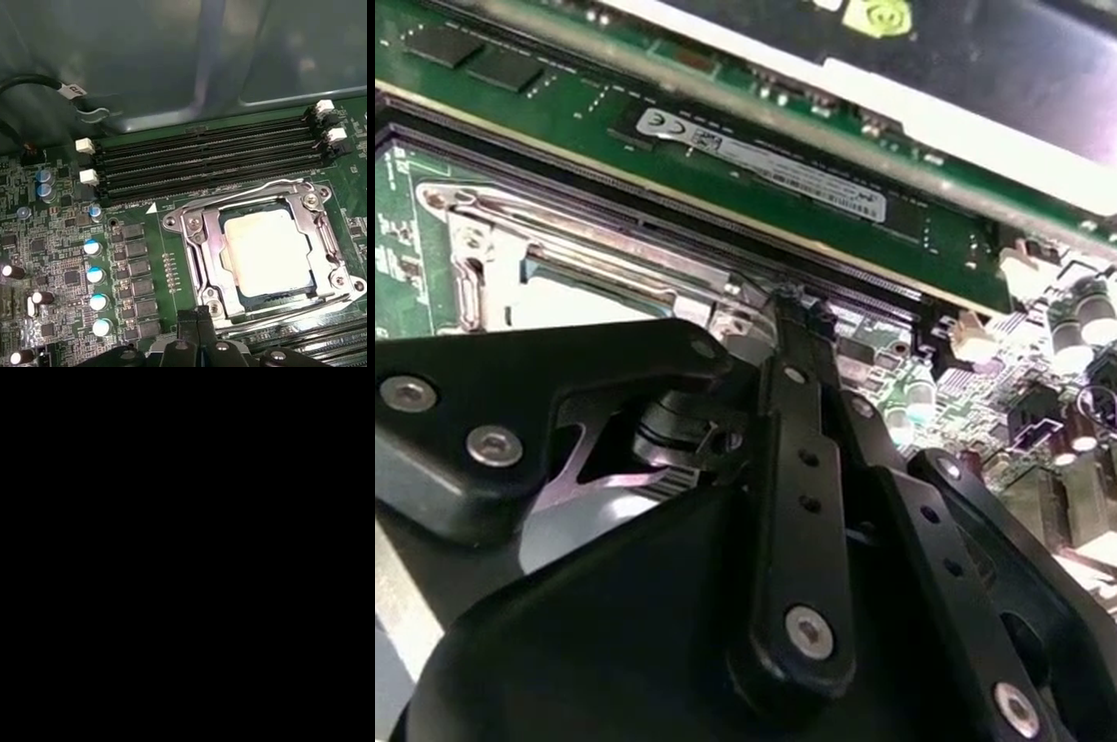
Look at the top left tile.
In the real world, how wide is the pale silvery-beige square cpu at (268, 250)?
Around 47 millimetres

